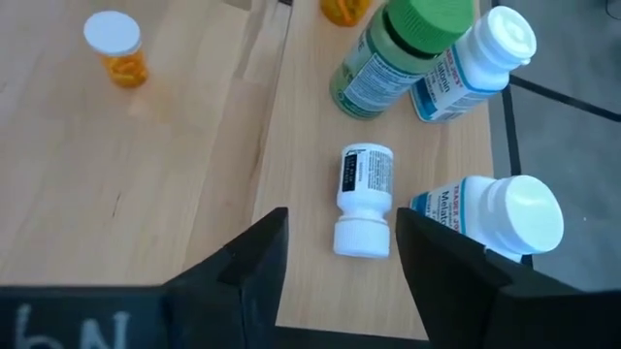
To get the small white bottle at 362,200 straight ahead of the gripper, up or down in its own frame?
down

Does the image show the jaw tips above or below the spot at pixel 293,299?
above

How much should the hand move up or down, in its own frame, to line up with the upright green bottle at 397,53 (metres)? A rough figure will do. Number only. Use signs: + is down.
-0.06

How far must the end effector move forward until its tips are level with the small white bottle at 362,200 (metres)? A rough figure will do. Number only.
0.07

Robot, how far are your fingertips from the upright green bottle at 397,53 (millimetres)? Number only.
117

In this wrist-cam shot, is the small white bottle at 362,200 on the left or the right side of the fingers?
right

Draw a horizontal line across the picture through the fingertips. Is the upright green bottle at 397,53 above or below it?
above

